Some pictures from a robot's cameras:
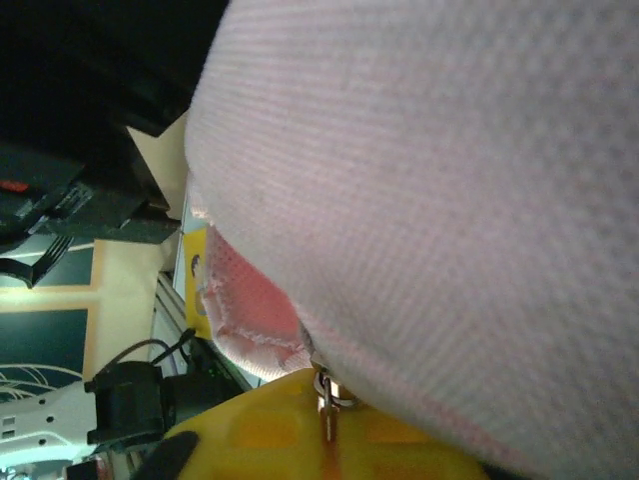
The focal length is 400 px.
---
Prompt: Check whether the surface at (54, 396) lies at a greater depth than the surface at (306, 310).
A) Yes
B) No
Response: A) Yes

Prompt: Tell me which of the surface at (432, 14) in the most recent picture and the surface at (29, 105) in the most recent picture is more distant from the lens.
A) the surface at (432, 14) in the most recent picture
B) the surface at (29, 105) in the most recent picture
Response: B) the surface at (29, 105) in the most recent picture

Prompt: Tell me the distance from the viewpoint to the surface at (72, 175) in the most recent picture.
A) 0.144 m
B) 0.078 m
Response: B) 0.078 m

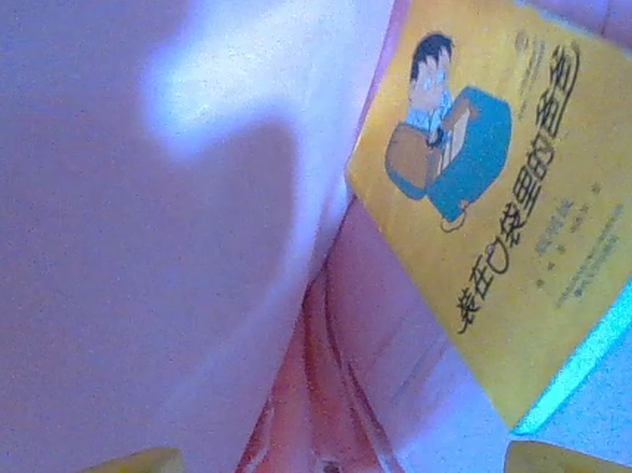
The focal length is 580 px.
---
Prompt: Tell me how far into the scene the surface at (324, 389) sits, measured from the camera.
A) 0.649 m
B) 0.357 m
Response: B) 0.357 m

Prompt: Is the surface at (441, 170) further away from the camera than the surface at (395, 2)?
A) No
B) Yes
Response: A) No

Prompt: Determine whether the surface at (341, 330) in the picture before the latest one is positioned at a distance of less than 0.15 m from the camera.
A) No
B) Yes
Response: B) Yes

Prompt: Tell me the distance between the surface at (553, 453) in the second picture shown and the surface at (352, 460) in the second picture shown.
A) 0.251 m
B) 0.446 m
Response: A) 0.251 m

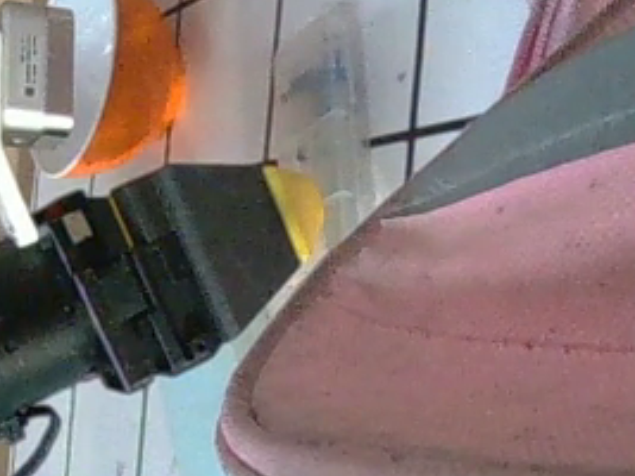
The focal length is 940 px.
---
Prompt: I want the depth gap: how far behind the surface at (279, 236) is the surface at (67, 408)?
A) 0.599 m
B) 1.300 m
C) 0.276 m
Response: C) 0.276 m

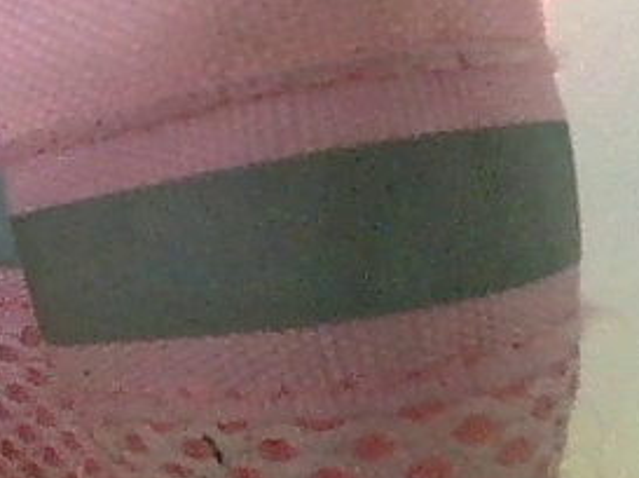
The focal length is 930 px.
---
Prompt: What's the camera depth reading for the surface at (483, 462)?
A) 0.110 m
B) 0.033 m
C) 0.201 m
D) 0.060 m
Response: D) 0.060 m

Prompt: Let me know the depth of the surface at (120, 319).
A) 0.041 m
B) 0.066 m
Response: B) 0.066 m

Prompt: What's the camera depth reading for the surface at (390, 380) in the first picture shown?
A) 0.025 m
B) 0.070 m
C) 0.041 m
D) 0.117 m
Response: B) 0.070 m

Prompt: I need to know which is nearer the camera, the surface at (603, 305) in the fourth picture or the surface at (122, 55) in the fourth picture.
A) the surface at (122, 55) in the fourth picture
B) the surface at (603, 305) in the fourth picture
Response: A) the surface at (122, 55) in the fourth picture

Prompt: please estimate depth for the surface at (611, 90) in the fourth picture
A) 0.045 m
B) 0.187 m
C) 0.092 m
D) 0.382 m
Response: C) 0.092 m

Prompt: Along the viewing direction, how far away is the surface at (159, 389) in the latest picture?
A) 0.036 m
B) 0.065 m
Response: B) 0.065 m

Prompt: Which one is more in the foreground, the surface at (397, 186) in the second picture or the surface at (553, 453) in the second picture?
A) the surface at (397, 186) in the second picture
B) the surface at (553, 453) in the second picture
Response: B) the surface at (553, 453) in the second picture

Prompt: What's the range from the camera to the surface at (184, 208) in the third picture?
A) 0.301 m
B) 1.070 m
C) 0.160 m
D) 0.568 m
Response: A) 0.301 m

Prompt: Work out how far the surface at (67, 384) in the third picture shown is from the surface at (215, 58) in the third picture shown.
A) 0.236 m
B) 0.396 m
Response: A) 0.236 m

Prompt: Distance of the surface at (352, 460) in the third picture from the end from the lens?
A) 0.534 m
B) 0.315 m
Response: B) 0.315 m

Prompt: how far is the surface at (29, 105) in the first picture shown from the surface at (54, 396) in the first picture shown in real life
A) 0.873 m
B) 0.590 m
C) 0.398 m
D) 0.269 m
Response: C) 0.398 m

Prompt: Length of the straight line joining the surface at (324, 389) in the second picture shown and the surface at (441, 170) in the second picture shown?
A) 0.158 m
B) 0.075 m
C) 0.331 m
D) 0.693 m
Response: A) 0.158 m

